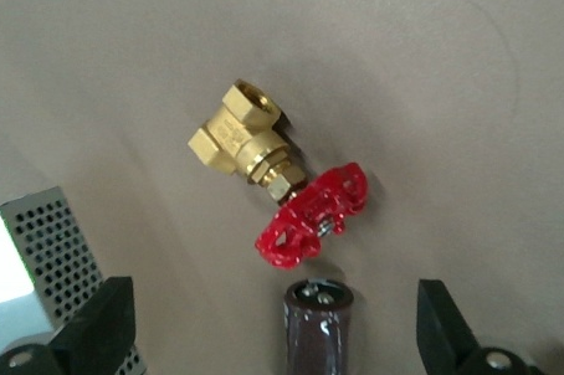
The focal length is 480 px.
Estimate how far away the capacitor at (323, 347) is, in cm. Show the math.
Actual size ≈ 2.5 cm
Endpoints: (287, 347), (347, 347)
Size in the image = 347 - 287 = 60 px
Distance = focal length · actual size / size in the image = 480 · 2.5 / 60 = 20.0 cm
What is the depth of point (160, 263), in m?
0.240
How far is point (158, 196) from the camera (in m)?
0.236
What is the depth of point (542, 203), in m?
0.191
